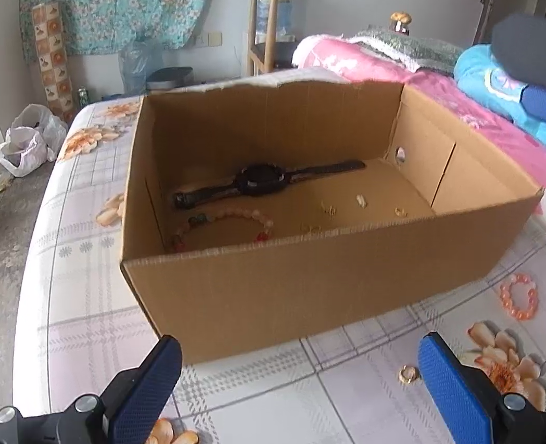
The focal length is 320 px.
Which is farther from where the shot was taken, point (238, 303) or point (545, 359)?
point (545, 359)

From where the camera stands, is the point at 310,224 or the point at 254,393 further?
the point at 310,224

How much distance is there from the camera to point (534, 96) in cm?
11.5

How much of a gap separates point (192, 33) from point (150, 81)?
51.8cm

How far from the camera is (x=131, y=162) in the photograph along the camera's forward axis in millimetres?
178

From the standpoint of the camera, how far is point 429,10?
195.2 cm

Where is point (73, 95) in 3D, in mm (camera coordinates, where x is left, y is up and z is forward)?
(1251, 811, 1601)

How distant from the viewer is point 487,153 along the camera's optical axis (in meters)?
0.245

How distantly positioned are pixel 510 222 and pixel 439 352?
0.177 metres

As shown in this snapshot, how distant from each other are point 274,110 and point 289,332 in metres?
0.228

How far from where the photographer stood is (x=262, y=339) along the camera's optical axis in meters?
0.202

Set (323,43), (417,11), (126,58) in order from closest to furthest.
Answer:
(323,43), (126,58), (417,11)

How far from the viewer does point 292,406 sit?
184 millimetres

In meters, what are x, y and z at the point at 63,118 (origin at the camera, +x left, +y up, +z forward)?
(1.251, 0.636, 1.532)

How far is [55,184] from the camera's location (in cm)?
35.7

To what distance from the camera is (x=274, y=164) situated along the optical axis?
14.55 inches

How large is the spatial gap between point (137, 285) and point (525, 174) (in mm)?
293

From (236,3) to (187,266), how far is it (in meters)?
2.110

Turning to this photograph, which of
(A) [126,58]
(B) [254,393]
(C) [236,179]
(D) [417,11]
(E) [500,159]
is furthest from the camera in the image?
(D) [417,11]

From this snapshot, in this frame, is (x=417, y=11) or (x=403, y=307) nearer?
(x=403, y=307)

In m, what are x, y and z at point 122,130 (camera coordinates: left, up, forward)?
(0.247, 0.152, 0.467)

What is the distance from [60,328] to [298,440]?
204mm

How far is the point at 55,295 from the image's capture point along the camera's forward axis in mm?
233
